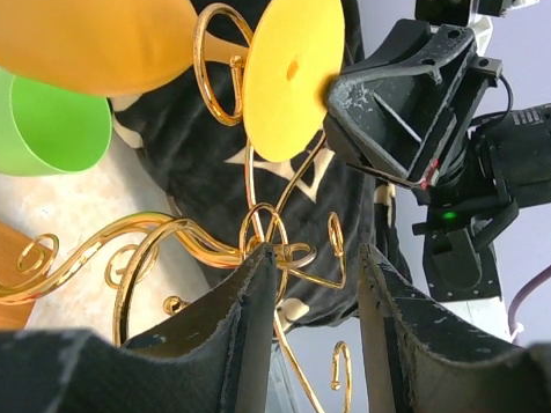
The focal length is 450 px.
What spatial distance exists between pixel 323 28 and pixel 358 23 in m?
0.46

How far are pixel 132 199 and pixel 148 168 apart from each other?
4.6 centimetres

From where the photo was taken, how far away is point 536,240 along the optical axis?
0.66 metres

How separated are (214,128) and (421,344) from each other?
0.49 meters

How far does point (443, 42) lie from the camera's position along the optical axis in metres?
0.26

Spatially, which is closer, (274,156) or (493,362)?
(493,362)

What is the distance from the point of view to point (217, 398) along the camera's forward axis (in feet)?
0.20

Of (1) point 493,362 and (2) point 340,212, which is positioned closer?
(1) point 493,362

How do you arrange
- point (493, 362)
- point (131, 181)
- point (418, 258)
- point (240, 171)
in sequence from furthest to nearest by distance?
point (418, 258), point (131, 181), point (240, 171), point (493, 362)

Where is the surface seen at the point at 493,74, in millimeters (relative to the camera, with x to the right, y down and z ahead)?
(132, -80, 261)

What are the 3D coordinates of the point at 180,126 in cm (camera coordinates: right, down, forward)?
(-11.1, -9.4, 54.1)

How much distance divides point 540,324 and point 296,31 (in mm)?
742

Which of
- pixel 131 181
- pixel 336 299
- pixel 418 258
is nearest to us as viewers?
pixel 131 181

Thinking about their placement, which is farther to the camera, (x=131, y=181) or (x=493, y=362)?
(x=131, y=181)

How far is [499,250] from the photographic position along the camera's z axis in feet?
2.25

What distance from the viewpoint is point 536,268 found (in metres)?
0.67

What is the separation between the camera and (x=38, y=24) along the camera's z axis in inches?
7.69

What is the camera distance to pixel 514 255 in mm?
679

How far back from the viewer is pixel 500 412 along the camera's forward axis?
0.126 ft

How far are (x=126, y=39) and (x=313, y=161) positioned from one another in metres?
0.38

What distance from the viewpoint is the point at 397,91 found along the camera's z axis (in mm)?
245

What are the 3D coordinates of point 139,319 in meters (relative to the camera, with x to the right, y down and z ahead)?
(-0.174, 0.146, 0.603)

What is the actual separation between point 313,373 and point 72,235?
0.61 meters
